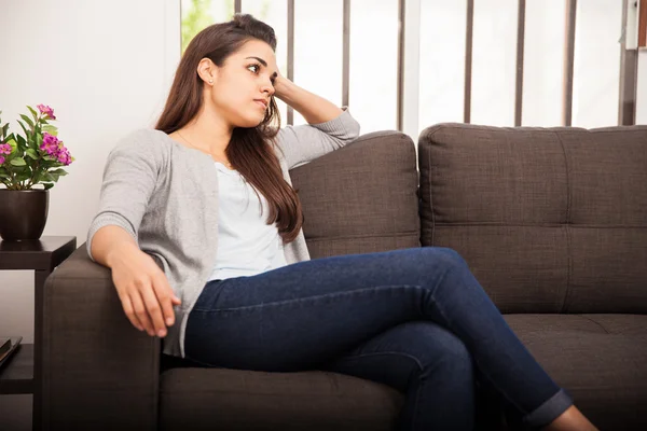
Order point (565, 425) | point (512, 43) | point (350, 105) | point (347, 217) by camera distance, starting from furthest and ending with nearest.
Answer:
point (512, 43) → point (350, 105) → point (347, 217) → point (565, 425)

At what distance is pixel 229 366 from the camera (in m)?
1.26

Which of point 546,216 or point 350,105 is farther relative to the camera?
point 350,105

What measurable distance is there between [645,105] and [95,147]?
6.71ft

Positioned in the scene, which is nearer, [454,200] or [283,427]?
[283,427]

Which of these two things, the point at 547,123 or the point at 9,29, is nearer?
the point at 9,29

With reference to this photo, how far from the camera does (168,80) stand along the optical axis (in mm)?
2084

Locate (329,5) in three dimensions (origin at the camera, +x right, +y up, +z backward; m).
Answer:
(0.03, 1.12, -3.46)

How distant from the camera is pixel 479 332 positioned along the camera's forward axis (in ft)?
3.76

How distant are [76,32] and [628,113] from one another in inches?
82.1

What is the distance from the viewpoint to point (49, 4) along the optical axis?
1995mm

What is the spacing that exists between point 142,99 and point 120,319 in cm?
106

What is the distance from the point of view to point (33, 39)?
199 centimetres

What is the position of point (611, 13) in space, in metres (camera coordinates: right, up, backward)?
(1.48, 1.03, -3.31)

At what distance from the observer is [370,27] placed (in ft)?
10.5

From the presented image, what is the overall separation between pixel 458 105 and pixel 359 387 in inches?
133

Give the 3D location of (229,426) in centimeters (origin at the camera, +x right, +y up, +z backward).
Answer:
(-17, -39, -119)

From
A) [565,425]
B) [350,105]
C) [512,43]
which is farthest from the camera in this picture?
[512,43]

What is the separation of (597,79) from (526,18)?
0.55 metres

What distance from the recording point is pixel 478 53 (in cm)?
398

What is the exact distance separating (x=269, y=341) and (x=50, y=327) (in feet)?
1.29

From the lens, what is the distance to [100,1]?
2.02 m

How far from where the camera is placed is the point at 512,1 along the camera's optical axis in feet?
13.6
